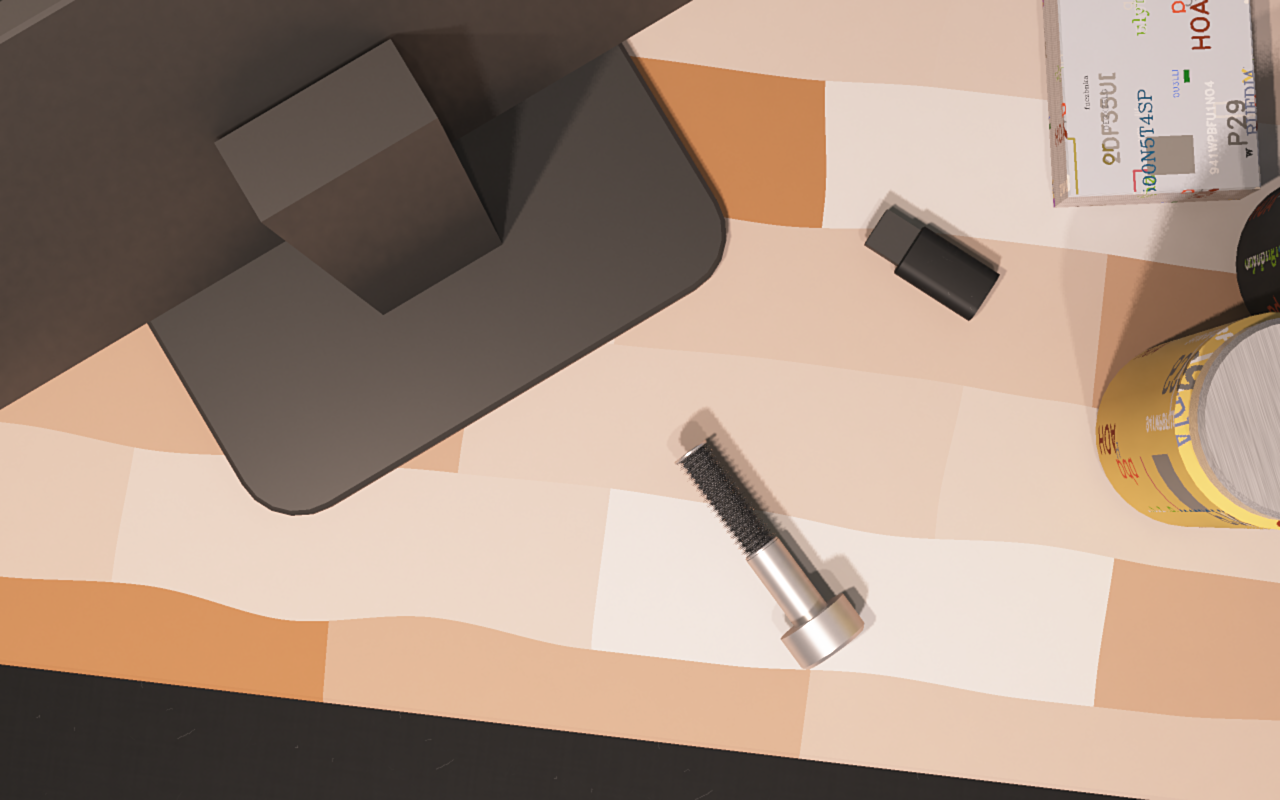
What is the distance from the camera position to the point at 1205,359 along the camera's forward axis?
2.323ft

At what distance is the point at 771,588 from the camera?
0.81m

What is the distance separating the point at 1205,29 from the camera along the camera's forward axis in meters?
0.82

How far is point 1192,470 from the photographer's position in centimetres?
70.8

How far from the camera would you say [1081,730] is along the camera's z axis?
0.83 meters

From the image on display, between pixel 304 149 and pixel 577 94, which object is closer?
pixel 304 149

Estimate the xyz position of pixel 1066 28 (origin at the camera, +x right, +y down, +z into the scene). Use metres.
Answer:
(0.166, -0.145, 0.816)

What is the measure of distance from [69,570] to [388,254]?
0.728ft

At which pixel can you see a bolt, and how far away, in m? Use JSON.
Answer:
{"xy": [776, 569], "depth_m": 0.813}

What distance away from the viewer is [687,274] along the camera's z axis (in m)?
0.83

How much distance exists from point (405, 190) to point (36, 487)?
0.29 meters

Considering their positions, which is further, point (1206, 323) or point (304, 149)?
point (1206, 323)

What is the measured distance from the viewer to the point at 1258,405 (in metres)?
0.69

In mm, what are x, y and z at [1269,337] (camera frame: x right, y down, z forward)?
(208, -21, 691)

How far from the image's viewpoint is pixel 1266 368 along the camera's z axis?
0.69 m

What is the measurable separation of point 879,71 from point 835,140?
0.109 feet

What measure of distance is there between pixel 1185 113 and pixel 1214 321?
0.09m
